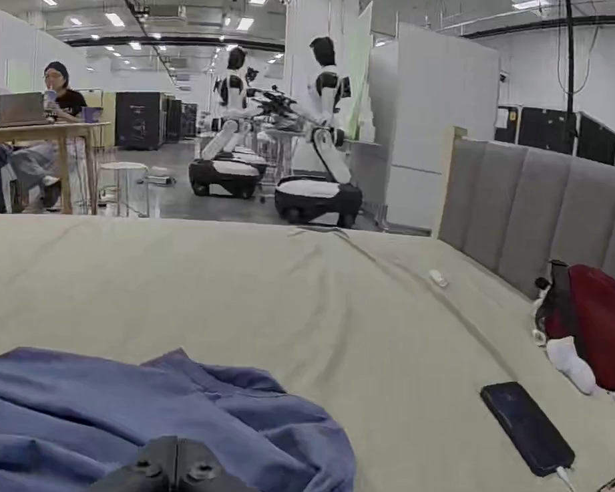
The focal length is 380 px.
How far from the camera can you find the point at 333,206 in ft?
10.013

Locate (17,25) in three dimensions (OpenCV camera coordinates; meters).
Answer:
(-5.117, -4.528, 5.006)

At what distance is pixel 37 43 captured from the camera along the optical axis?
578.9cm

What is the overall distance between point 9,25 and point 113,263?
7.643 meters

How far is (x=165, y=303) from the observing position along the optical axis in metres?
0.572

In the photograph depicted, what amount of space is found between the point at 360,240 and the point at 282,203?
2057 mm

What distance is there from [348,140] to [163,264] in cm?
294.4

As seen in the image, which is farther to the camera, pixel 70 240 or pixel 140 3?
pixel 140 3

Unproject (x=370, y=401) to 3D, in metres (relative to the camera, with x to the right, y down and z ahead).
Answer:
(0.085, 0.182, 0.439)

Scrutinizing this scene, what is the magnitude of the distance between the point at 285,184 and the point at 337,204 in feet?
1.472

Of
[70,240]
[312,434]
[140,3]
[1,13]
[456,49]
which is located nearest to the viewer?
[312,434]

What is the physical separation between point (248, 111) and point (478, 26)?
696.3 cm

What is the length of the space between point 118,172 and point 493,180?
2311 millimetres

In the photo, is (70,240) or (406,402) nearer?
(406,402)

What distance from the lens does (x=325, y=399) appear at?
1.403ft

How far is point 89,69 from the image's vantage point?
6.942m

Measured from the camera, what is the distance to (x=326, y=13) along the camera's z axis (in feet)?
17.710

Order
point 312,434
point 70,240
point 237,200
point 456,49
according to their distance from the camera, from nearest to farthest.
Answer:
point 312,434, point 70,240, point 456,49, point 237,200

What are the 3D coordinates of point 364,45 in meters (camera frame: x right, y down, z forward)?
(0.672, -1.925, 3.452)

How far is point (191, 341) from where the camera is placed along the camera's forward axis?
485 mm

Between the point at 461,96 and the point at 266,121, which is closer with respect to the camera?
the point at 461,96

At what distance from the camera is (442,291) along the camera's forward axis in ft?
2.687

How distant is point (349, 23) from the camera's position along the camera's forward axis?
5.472m
